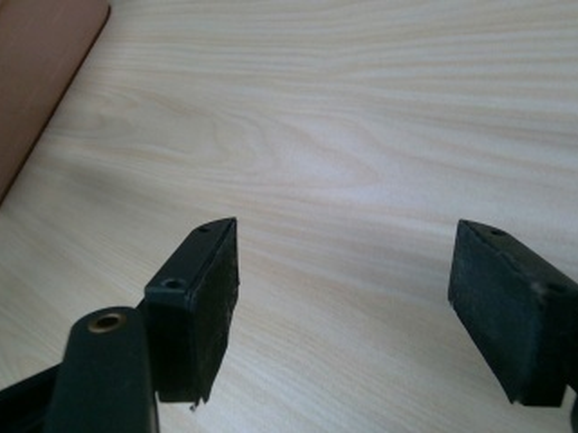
* **point (374,219) camera range:** 0.169 metres
* **range point (461,244) to point (74,150):** 0.324 metres
* **point (461,244) depth value:** 0.089 metres
* **distance point (374,219) to point (244,300):** 0.072 metres
